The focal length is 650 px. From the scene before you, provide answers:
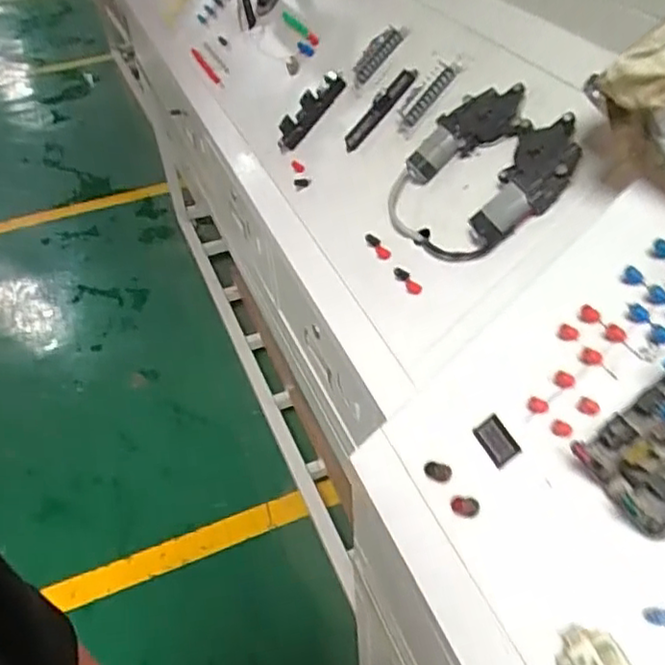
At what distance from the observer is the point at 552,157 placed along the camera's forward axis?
688 millimetres

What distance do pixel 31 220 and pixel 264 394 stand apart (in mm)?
1421

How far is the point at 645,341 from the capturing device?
55.1cm

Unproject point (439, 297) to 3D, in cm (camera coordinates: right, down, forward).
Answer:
(12.6, -4.1, 76.3)

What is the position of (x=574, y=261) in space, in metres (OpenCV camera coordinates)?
(0.229, -0.067, 0.612)

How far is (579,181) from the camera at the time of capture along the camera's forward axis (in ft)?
2.249

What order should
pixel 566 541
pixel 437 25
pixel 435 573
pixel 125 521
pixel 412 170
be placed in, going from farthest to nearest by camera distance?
pixel 125 521 → pixel 437 25 → pixel 412 170 → pixel 435 573 → pixel 566 541

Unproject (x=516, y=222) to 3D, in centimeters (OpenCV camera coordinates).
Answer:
(20.2, -12.1, 70.9)

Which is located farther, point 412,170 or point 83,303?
point 83,303

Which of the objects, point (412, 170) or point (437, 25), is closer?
point (412, 170)

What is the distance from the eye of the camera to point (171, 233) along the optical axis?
249.7 cm

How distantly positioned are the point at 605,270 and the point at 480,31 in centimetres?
47.4

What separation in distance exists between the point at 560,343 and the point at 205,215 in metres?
2.102

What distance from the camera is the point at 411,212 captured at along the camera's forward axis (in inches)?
32.21

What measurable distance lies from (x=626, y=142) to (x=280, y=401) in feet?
4.495

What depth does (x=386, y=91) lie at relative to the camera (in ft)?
2.952

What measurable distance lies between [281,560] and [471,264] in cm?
122.4

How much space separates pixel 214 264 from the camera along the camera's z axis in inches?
91.46

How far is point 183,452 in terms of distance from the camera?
6.635 ft

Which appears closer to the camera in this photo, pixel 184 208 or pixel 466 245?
pixel 466 245

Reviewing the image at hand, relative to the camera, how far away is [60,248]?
260.6 centimetres

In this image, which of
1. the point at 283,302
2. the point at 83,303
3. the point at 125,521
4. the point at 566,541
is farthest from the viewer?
the point at 83,303

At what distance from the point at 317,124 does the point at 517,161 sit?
0.391 metres
